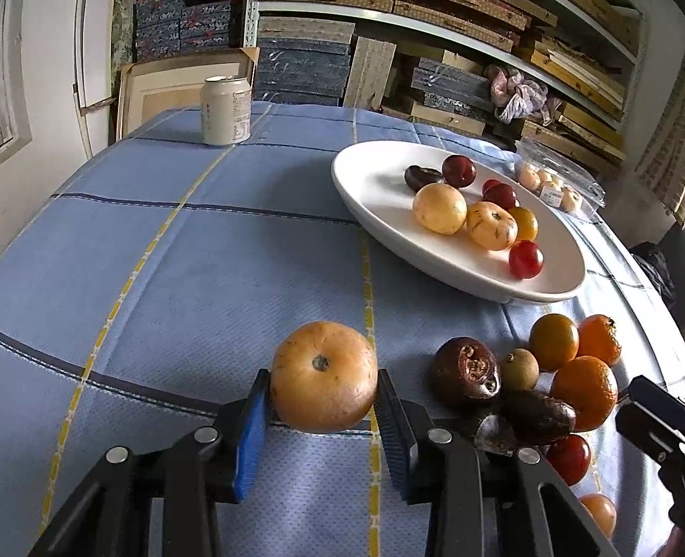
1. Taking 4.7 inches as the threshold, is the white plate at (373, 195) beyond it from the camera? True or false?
true
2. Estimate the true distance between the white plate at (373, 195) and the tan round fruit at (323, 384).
8.2 inches
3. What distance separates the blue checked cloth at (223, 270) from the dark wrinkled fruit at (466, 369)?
6.1 inches
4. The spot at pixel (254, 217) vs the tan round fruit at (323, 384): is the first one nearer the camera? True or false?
false
